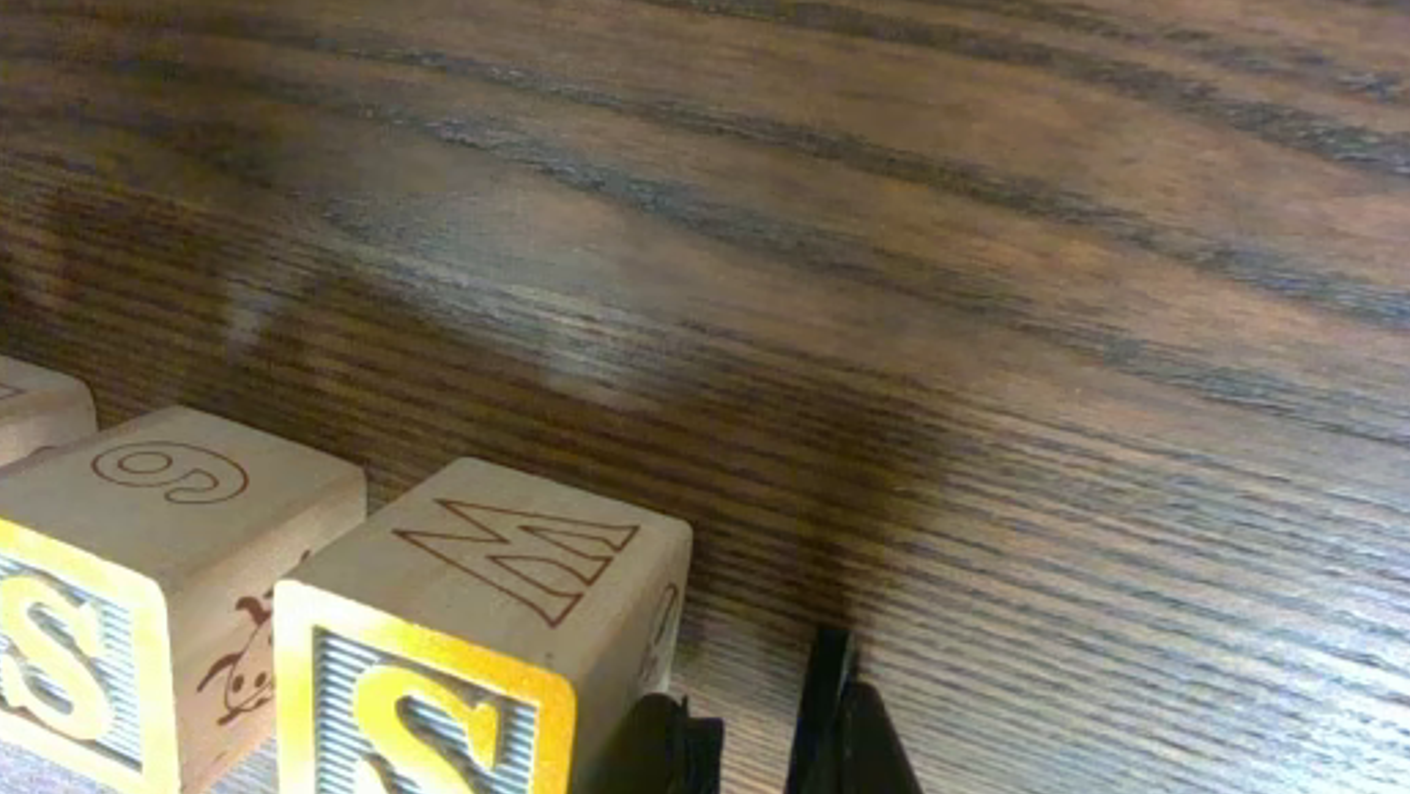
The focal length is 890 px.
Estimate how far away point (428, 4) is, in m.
0.091
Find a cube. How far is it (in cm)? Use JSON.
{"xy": [121, 543], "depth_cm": 8.7}
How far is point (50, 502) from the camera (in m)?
0.091
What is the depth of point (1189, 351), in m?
0.080
